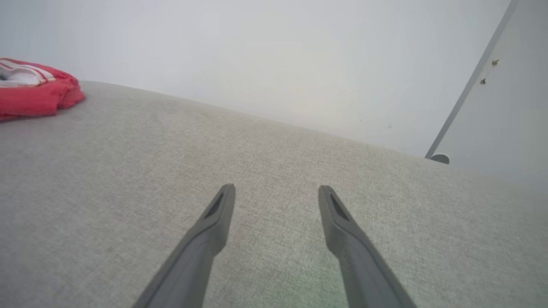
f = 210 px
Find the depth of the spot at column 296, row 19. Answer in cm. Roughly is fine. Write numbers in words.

Forty-four centimetres.

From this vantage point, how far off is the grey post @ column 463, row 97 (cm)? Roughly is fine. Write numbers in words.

Forty-three centimetres.

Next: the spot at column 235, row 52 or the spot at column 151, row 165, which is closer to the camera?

The spot at column 151, row 165.

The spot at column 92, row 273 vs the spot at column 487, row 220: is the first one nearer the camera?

Yep.

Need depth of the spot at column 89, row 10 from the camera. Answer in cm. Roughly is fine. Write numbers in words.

Sixty-two centimetres.

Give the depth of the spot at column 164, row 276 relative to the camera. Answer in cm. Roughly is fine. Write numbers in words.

Six centimetres.

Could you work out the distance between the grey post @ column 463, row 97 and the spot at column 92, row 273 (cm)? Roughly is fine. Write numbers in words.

Sixty-three centimetres.

